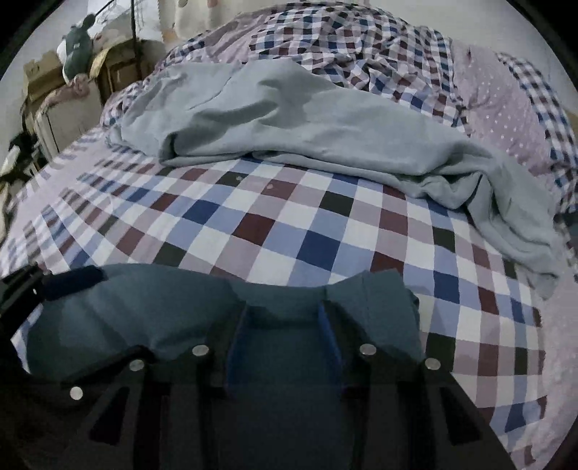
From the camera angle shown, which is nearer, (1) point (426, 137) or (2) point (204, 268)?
(2) point (204, 268)

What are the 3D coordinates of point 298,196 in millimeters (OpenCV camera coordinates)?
(11, -44, 178)

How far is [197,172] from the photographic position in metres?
0.21

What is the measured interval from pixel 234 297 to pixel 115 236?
139 mm

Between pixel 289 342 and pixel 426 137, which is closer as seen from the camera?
pixel 289 342

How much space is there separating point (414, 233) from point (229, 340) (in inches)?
6.13

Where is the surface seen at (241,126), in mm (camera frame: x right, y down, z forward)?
(-51, -147, 231)

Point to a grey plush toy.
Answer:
(76, 47)

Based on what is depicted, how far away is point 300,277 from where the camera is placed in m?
0.13

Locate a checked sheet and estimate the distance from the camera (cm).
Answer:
(275,224), 15.8 cm

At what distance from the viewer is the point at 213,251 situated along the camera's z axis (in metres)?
0.15

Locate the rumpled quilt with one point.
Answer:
(361,43)

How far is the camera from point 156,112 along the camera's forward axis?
0.32 metres

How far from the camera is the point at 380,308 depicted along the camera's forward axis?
4.02 inches

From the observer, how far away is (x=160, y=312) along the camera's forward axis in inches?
4.23

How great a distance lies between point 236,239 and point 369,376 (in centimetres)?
12.0

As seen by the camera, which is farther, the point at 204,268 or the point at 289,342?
the point at 204,268

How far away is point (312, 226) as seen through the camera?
15.7cm

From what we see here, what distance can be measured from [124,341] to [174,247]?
0.08 meters

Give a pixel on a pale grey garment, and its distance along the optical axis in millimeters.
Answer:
(289, 119), 252 millimeters

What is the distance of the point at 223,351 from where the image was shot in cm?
7.7
